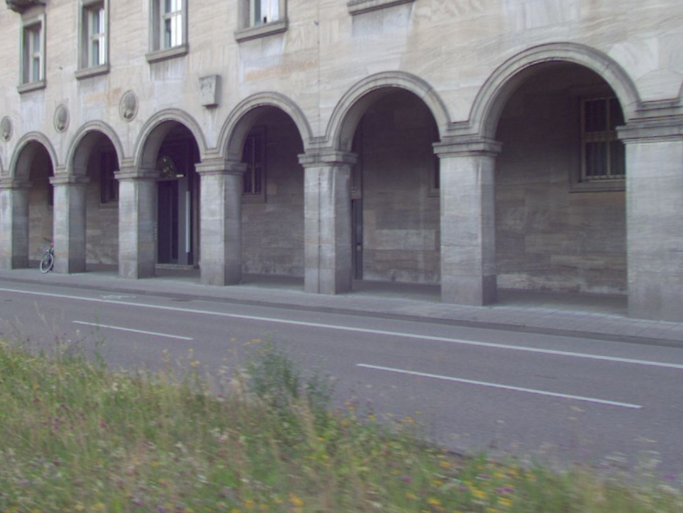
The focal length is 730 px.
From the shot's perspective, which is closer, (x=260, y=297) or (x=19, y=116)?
(x=260, y=297)

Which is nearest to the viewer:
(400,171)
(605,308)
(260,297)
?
(605,308)

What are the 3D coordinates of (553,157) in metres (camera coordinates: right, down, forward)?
(4.93, -2.28, 17.85)

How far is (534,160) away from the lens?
59.3ft

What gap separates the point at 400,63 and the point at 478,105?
208cm

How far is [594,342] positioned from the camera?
12.1m

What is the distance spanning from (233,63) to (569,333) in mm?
11023

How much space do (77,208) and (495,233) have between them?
1452 centimetres

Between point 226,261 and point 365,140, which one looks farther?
point 365,140

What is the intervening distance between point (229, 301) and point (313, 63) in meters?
5.90

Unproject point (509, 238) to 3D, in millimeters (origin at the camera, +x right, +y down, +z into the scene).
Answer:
(4027, -453, 18528)

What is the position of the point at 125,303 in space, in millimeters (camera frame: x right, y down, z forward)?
(-5133, 1079, 16968)

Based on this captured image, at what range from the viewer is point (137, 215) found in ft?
70.3

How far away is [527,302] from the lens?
16.2 meters

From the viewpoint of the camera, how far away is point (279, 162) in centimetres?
2261

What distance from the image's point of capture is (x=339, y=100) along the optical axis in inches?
670

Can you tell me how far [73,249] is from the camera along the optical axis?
77.5 ft

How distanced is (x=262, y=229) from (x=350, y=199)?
19.7ft

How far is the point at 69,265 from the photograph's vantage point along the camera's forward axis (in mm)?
23587

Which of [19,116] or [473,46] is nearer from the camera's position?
[473,46]

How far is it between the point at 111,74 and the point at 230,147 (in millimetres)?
5554

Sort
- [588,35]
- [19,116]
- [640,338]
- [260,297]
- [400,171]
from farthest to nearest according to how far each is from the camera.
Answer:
[19,116] → [400,171] → [260,297] → [588,35] → [640,338]

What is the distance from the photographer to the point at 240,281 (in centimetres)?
1986
